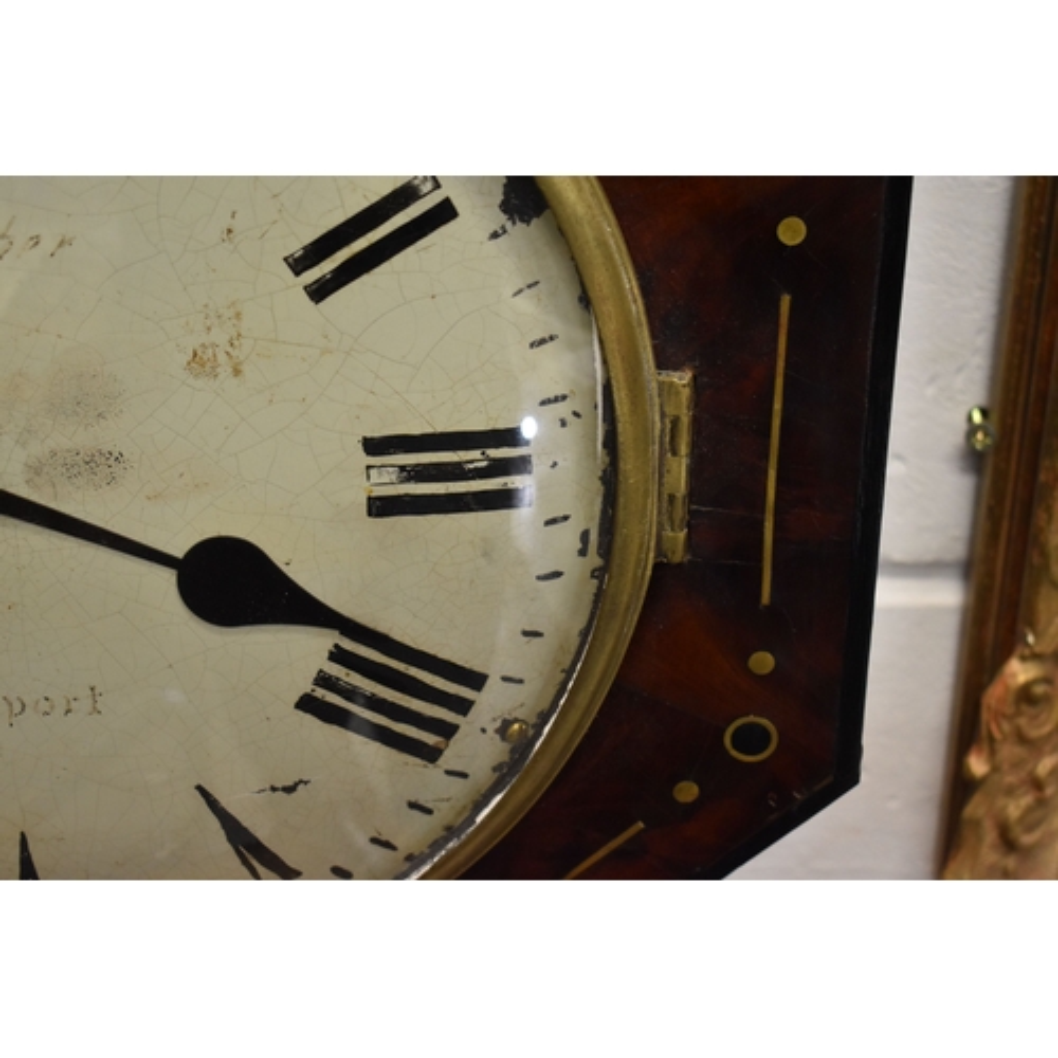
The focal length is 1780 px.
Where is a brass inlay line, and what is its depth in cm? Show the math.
Pixel: (775, 451)
Edges: (764, 604), (786, 295)
Span in pixels = sqrt((786 - 764)**2 + (604 - 295)**2) = 310 px
Physical span ~ 7.6 cm
Depth = focal length * physical span / span in pixels = 1780 * 7.6 / 310 = 43.6 cm
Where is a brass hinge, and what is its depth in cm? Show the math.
Pixel: (676, 464)
Edges: (673, 561), (676, 371)
Span in pixels = sqrt((676 - 673)**2 + (561 - 371)**2) = 190 px
Physical span ~ 4.6 cm
Depth = focal length * physical span / span in pixels = 1780 * 4.6 / 190 = 43.1 cm
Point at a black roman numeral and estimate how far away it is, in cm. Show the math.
Pixel: (392, 701)
Edges: (303, 695), (468, 709)
Span in pixels = sqrt((468 - 303)**2 + (709 - 695)**2) = 166 px
Physical span ~ 4.2 cm
Depth = focal length * physical span / span in pixels = 1780 * 4.2 / 166 = 45.0 cm
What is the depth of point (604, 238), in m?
0.41
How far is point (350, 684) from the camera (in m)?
0.45
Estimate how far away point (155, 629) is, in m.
0.44
